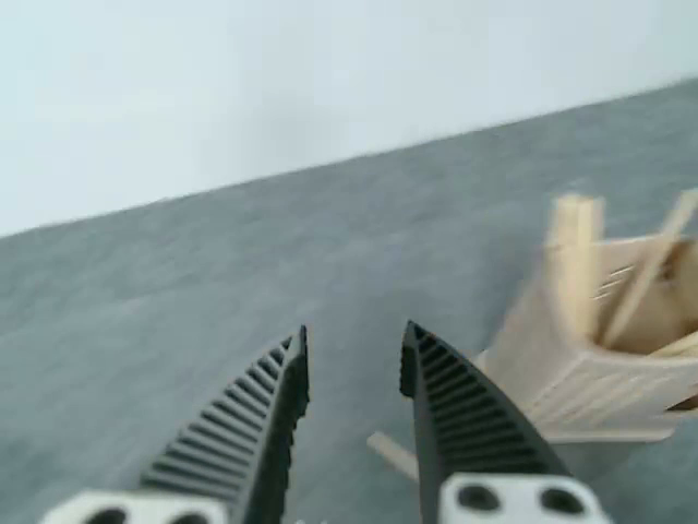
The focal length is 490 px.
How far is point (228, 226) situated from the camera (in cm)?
46.1

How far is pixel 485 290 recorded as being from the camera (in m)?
0.428

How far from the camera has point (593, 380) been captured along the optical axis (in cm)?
26.5

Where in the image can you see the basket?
(589, 370)

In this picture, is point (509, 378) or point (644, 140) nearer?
point (509, 378)

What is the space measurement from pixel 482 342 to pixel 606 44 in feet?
1.274

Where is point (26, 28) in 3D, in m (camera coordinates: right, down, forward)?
(-0.228, -0.168, 0.349)

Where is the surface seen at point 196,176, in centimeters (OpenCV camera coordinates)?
(-15.1, -8.8, 49.6)

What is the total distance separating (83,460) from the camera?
0.346 metres

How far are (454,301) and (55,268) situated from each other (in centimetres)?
34.8

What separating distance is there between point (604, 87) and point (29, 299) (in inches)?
25.93

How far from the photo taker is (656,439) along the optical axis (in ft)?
1.172

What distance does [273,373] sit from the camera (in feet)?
0.361

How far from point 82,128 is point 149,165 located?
6.5 centimetres

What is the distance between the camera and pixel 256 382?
105 millimetres

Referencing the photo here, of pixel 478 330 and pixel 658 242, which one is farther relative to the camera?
pixel 478 330

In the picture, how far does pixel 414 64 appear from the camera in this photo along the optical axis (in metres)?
0.487

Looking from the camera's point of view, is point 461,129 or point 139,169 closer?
point 139,169
